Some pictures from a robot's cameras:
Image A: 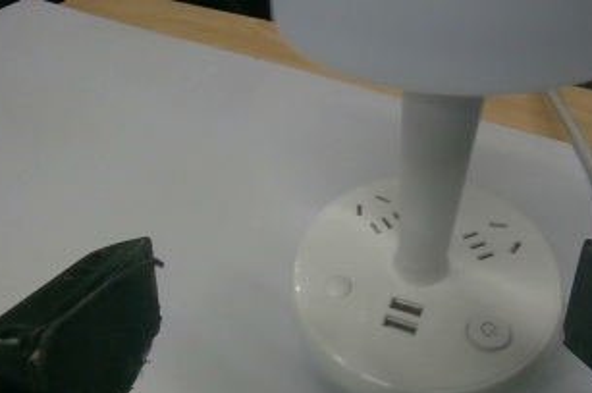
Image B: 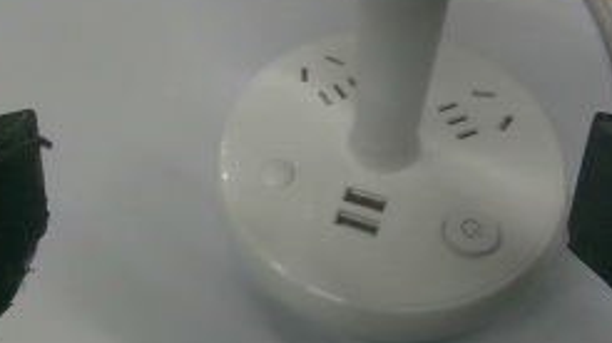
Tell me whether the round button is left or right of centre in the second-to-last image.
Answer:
right
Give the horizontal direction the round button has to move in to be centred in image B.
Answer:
left
